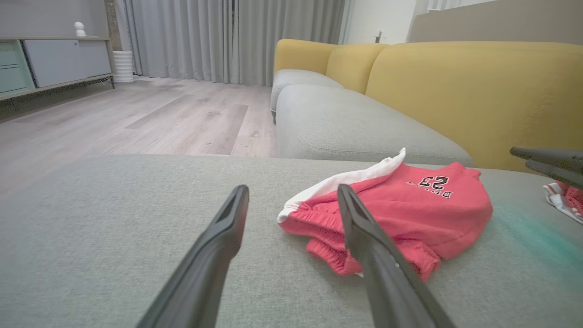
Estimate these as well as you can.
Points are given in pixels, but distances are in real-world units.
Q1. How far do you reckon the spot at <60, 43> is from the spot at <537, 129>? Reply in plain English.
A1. The segment joining the spot at <60, 43> and the spot at <537, 129> has a length of 2.774 m.

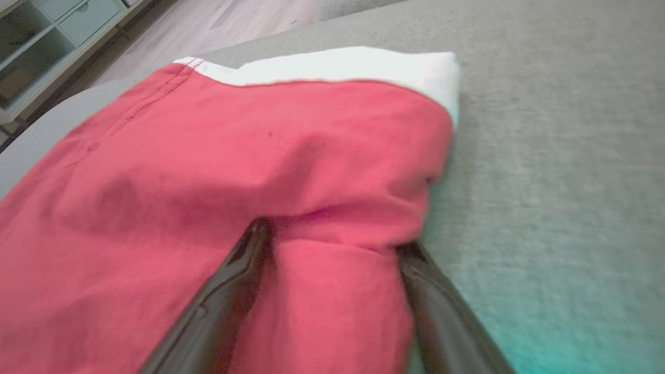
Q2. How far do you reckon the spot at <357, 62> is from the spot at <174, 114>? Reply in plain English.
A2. The segment joining the spot at <357, 62> and the spot at <174, 114> has a length of 0.079 m.

